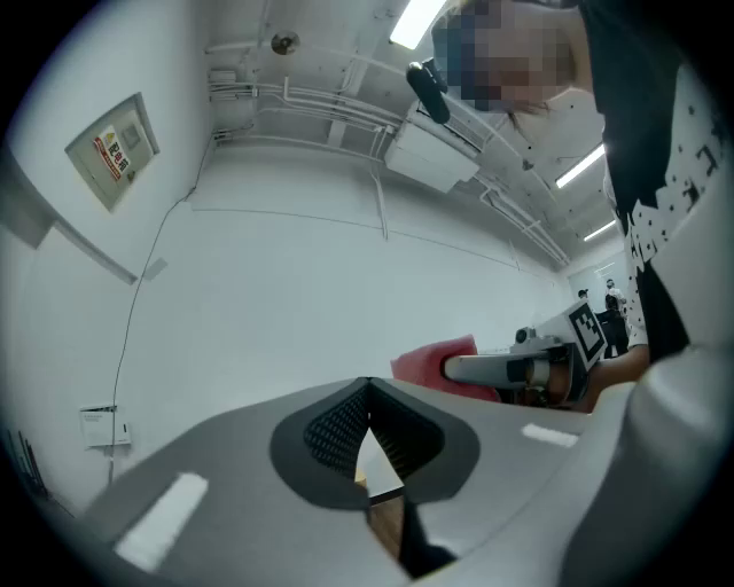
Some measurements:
### Is the spot at pixel (473, 234) less than 1 m away from where the picture was taken? Return JSON.
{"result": false}

### Please report the distance between the lens and the spot at pixel (445, 150). I need it in m. Return JSON.
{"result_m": 1.34}

### Is the spot at pixel (510, 292) nearer to the camera than the spot at pixel (323, 314), or the other way round? Return JSON.
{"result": "spot at pixel (323, 314)"}

### When you look at this picture and think about how far things are from the camera, which would you say is nearer, the spot at pixel (326, 373) or the spot at pixel (476, 235)? Return JSON.
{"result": "spot at pixel (326, 373)"}

### How far from the camera would you say the spot at pixel (494, 359) is (m)? Return JSON.
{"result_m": 0.13}

